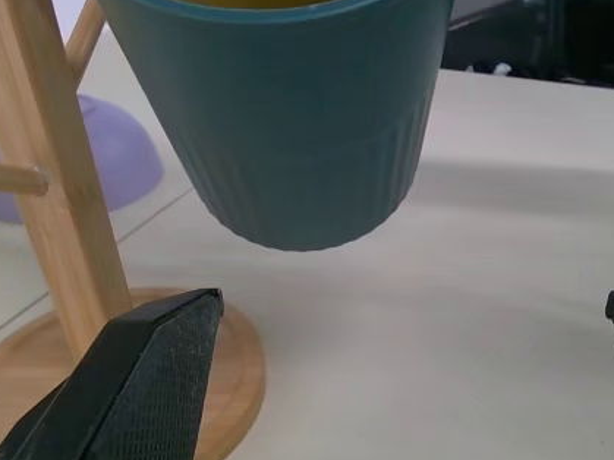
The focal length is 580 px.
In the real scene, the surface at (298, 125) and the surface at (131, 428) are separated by 81 millimetres, point to point.
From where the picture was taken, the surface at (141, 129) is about 465 millimetres away.
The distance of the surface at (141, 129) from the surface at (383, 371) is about 292 millimetres.
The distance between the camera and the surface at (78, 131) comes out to 205 millimetres.
